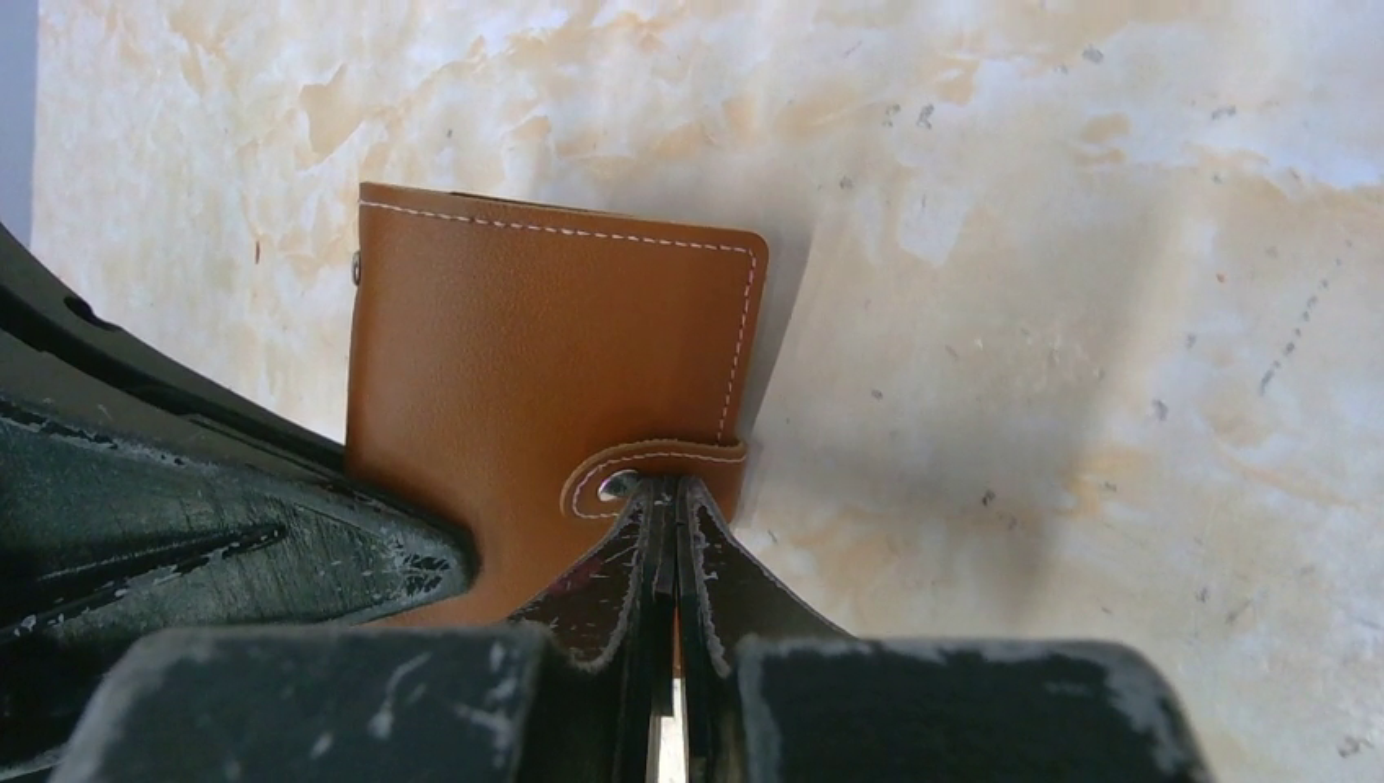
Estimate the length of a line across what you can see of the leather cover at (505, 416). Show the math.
Actual span ≈ 7.9 cm
Edges: (349, 399), (743, 443)
Span in the image = sqrt((743 - 349)^2 + (443 - 399)^2) = 396 px
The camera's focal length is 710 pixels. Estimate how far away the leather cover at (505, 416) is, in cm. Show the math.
Depth = focal length * actual span / span in the image = 710 * 7.9 / 396 = 14.2 cm
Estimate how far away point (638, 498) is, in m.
0.127
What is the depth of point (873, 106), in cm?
14.0
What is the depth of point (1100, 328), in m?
0.120
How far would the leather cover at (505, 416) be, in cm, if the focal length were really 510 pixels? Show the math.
Depth = focal length * actual span / span in the image = 510 * 7.9 / 396 = 10.2 cm
